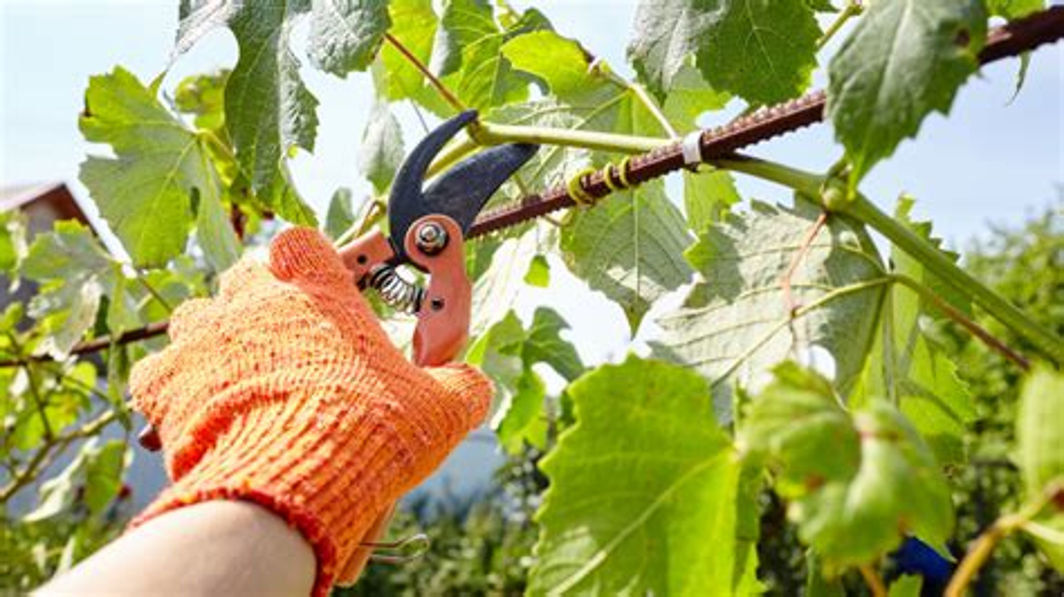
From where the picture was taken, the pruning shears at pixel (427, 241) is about 80 cm away.
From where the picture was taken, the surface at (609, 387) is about 63 cm away.
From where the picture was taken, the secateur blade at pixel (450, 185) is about 81 cm away.
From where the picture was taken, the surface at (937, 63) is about 60 cm away.
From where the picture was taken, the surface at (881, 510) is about 52 cm away.
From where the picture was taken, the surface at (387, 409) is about 70 cm away.
